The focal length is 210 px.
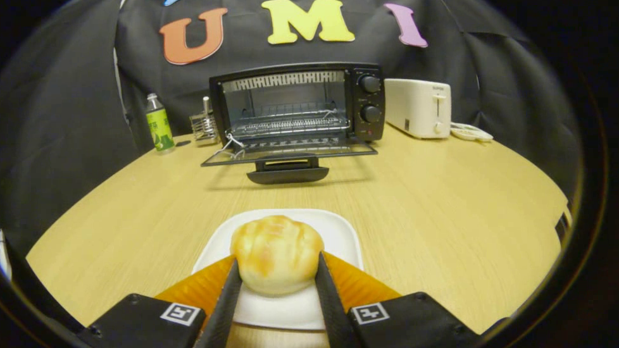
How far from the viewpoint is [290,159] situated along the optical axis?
0.914ft

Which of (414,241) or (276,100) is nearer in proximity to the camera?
(414,241)

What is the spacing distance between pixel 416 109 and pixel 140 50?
1.061 m

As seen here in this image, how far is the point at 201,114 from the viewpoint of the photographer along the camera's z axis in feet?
1.520

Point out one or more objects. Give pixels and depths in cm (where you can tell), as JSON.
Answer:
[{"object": "white toaster", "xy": [418, 107], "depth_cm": 40.9}, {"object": "small wire rack", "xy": [203, 126]}, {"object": "green-labelled bottle", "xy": [159, 123], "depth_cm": 44.3}, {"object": "black toaster oven", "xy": [299, 102], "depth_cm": 56.3}, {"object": "round golden bread bun", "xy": [275, 254], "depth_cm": 12.2}, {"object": "coiled cord", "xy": [470, 132]}]

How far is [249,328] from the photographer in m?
0.097

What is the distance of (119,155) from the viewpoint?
60.0 cm

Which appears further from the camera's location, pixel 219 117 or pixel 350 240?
pixel 219 117

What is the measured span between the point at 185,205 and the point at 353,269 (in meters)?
0.248

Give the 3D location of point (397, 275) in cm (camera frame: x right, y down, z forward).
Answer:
(7.4, 9.0, 13.5)

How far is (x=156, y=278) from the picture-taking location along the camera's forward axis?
13.0 cm

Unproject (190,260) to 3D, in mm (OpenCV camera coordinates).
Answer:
(-112, 96, 158)

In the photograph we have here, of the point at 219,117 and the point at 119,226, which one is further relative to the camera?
the point at 219,117

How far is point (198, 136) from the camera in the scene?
500mm

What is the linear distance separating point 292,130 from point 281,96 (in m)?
0.213

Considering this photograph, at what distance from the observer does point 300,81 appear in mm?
340

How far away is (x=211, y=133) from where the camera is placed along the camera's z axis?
507mm

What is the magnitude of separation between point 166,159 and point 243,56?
1.699 feet
